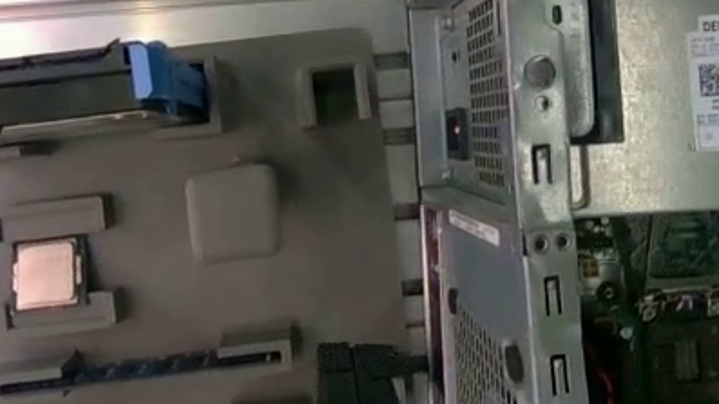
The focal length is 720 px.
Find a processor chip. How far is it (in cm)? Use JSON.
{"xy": [47, 265], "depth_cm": 35.6}
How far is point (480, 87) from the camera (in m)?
0.296
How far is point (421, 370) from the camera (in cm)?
36.4
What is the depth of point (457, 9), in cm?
32.7
